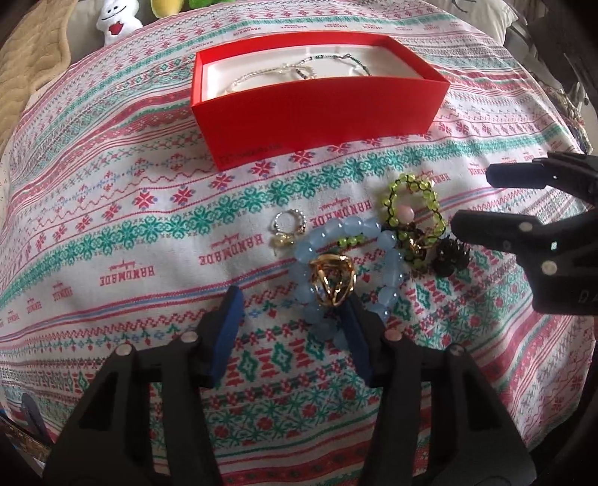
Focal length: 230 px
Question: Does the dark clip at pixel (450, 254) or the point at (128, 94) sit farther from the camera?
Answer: The point at (128, 94).

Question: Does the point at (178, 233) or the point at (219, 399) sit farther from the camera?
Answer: The point at (178, 233).

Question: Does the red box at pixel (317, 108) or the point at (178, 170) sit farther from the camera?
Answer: The point at (178, 170).

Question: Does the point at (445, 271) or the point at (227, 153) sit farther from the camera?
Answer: The point at (227, 153).

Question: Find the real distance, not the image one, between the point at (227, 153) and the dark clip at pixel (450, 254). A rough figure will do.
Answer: 15 centimetres.

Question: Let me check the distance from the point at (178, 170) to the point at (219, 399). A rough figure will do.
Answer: 15 centimetres.

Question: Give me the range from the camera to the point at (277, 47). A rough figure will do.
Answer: 15 centimetres.

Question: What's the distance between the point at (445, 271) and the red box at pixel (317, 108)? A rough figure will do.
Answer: 13 centimetres.

